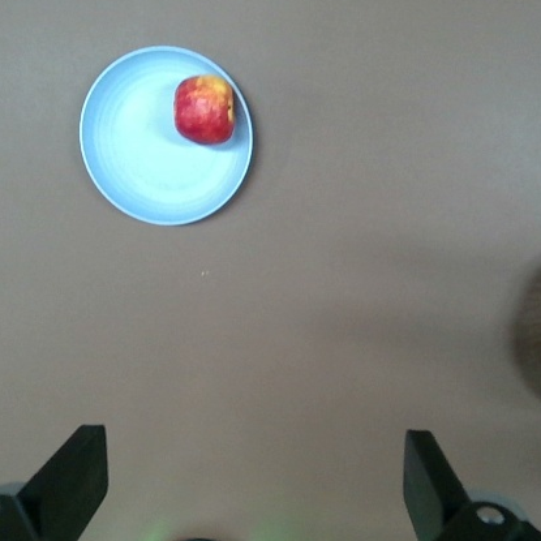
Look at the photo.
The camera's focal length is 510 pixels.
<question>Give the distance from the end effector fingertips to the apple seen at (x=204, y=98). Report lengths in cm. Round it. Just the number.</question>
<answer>44</answer>
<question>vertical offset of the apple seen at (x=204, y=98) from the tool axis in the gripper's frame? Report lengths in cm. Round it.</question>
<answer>up by 21</answer>
